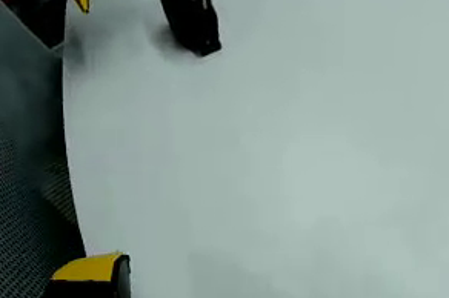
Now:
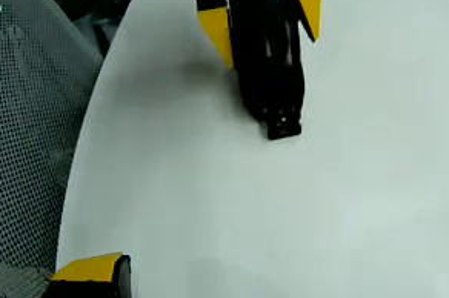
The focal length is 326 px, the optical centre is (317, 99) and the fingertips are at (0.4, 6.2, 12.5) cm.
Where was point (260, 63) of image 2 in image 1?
[187, 10]
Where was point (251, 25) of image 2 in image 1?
out of view
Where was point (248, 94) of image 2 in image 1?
[180, 36]
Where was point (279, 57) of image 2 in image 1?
[198, 1]
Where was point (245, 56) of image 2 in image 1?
[179, 7]
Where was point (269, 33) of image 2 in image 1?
out of view
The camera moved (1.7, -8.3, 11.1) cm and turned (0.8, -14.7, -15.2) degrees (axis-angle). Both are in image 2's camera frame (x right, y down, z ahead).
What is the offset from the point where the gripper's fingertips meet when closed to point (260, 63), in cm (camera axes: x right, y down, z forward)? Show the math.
Match in image 1: (187, 10)
Lens distortion: too large to triangulate
Estimated depth ≈ 21.1 cm
Right of the camera = (x − centre x) × depth ÷ focal length = (260 − 317) × 21.1 ÷ 326 = -3.7 cm
Down from the camera = (y − centre y) × depth ÷ focal length = (63 − 99) × 21.1 ÷ 326 = -2.3 cm
From the fingertips = (right, down, depth) − fingertips = (-3.7, -2.3, 21.1) − (0.4, 6.2, 12.5) = (-4.1, -8.5, 8.6) cm
Between the fingers? no
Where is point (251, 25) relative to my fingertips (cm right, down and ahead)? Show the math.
Match in image 1: out of view, so can't triangulate
Estimated depth ≈ 20.2 cm
Right of the camera ≈ -4.2 cm
Down from the camera ≈ -4.7 cm
From the fingertips = (right, down, depth) − fingertips = (-4.2, -4.7, 20.2) − (0.4, 6.2, 12.5) = (-4.6, -10.9, 7.7) cm
Between the fingers? no
